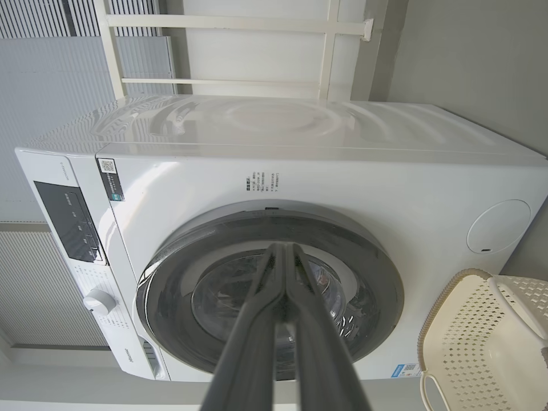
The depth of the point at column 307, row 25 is 92.0 centimetres.
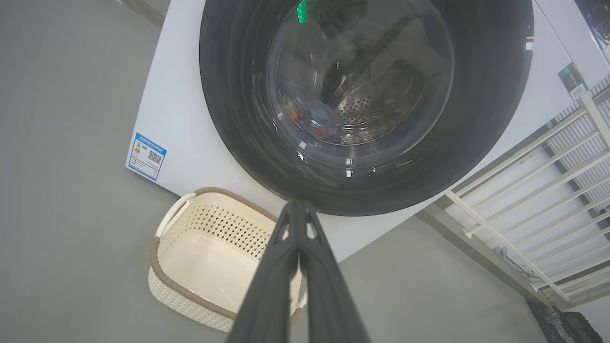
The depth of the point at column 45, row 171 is 42.6 centimetres.
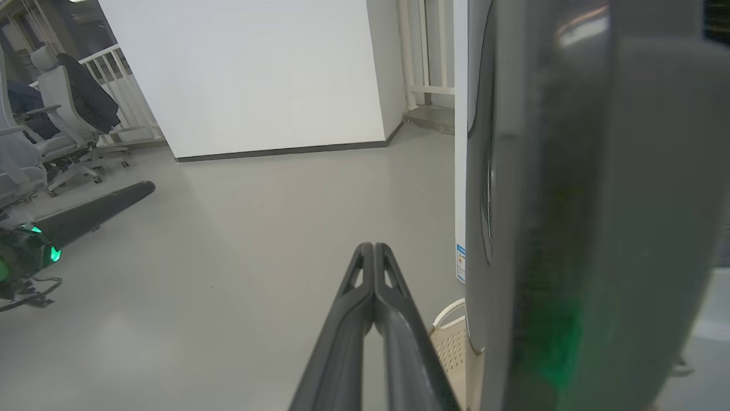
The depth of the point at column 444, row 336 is 46.9 centimetres.
